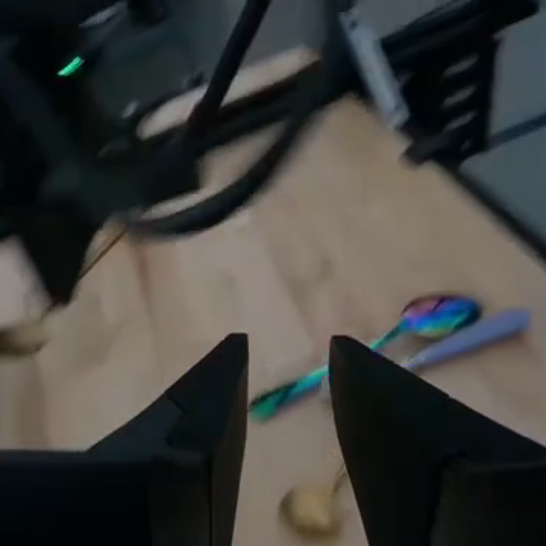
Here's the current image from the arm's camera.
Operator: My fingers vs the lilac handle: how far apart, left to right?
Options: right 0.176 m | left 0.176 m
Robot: right 0.176 m
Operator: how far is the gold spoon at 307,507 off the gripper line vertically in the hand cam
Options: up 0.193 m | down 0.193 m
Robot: down 0.193 m
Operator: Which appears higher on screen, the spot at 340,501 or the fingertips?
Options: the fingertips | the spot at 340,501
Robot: the fingertips
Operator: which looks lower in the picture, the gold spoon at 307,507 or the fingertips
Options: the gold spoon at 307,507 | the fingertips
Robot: the gold spoon at 307,507
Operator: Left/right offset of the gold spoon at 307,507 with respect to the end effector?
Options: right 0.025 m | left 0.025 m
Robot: right 0.025 m
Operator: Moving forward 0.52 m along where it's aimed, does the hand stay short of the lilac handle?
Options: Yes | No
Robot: No
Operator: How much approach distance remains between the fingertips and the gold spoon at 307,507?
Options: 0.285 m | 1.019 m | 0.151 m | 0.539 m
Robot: 0.151 m
